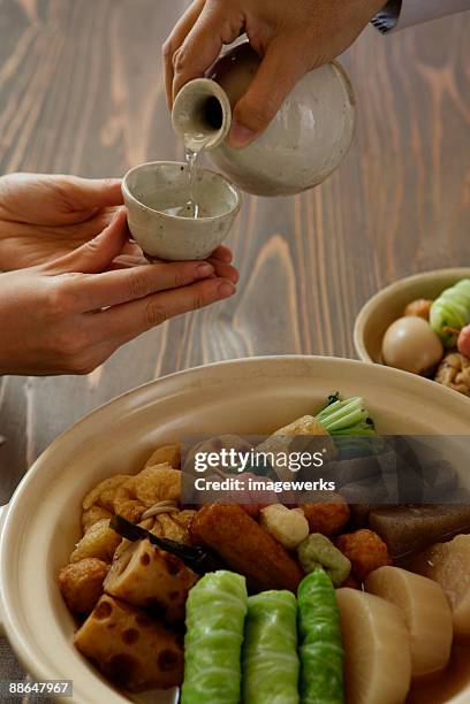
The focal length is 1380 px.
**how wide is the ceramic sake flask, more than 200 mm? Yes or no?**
No.

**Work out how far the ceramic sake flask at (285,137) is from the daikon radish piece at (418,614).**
300 mm.

